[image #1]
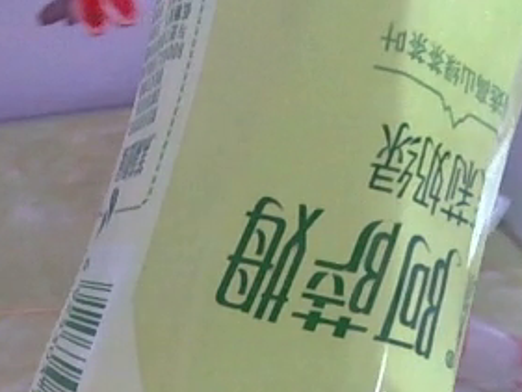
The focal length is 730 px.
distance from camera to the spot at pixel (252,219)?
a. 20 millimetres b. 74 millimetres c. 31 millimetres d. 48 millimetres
b.
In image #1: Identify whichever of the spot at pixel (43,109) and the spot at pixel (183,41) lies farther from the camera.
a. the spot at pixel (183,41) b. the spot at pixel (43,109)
b.
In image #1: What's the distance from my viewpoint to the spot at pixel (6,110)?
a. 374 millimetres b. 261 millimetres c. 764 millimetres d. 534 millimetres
d.
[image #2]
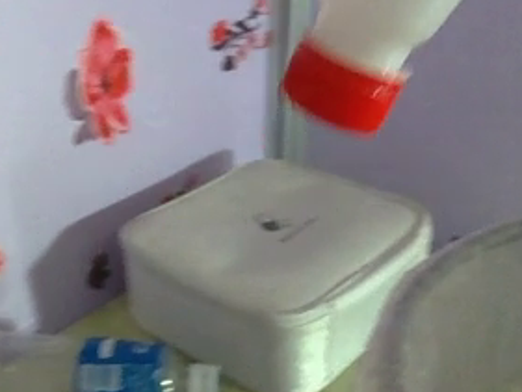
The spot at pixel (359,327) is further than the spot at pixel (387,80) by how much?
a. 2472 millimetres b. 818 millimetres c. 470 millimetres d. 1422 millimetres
c.
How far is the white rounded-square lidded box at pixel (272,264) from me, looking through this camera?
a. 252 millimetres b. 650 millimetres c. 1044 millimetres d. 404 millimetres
b.
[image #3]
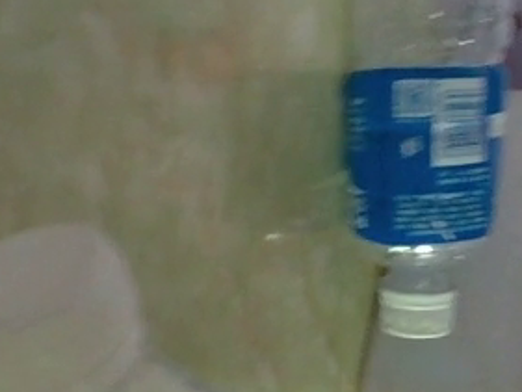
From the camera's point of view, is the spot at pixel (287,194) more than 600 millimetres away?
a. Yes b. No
b.
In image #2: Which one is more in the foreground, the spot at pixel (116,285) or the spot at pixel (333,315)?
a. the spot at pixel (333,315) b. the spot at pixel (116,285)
a.
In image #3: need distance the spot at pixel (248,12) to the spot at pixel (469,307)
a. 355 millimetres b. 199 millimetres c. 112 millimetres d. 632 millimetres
b.
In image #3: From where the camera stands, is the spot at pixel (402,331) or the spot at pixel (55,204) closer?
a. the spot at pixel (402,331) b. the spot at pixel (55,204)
b.
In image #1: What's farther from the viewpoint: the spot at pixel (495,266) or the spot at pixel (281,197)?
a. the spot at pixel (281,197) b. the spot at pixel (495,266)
b.
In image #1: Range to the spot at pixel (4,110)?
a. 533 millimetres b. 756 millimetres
a.
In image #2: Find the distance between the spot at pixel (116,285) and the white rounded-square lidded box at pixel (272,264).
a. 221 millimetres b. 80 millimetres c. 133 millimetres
a.
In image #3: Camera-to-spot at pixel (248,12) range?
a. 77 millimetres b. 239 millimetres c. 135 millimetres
b.
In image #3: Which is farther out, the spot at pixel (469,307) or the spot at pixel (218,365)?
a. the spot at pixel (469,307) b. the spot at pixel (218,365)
a.
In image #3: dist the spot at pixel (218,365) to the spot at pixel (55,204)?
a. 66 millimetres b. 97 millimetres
b.
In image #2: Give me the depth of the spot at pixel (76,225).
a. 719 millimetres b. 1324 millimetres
a.
